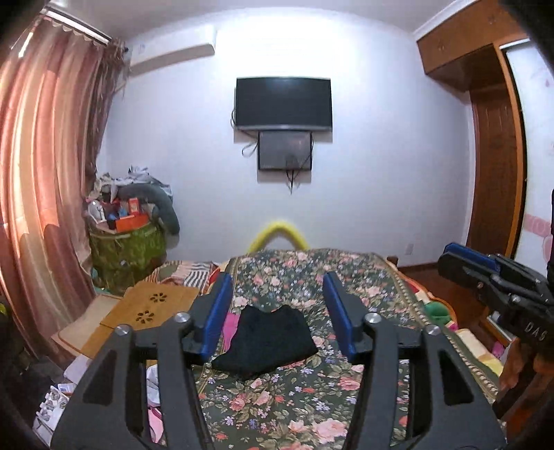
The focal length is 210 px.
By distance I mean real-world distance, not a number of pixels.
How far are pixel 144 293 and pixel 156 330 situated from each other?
35.63 inches

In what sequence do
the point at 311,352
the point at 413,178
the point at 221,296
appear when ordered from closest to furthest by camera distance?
the point at 221,296 < the point at 311,352 < the point at 413,178

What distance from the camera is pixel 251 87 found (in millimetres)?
1356

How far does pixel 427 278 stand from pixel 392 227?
0.683 meters

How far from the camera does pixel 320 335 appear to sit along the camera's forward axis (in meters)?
0.503

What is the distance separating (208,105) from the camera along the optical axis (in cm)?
144.7

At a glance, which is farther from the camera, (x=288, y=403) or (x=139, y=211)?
(x=139, y=211)

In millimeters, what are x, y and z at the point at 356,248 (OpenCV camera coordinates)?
(691, 219, 1771)

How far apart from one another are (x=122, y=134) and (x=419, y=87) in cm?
284.9

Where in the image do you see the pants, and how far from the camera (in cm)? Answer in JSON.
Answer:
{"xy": [266, 340], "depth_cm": 49.6}

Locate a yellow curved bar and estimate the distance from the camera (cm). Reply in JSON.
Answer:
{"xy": [279, 226], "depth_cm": 168.5}

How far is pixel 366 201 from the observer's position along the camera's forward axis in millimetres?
1667

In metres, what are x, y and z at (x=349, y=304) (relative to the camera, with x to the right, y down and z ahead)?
(0.034, 0.038, 0.091)

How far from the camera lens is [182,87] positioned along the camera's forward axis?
1397 mm

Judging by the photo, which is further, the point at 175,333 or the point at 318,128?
the point at 318,128

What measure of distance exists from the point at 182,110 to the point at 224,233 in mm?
1105

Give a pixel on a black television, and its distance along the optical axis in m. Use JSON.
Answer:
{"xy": [283, 103], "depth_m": 1.389}

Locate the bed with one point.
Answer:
(346,277)

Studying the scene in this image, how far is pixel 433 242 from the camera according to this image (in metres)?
1.788

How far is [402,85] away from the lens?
1392 millimetres

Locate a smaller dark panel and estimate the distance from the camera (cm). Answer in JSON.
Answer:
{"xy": [284, 150], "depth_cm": 148.4}

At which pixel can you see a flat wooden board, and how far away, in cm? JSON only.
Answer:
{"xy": [155, 307], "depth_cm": 68.2}

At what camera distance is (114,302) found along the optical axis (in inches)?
33.71
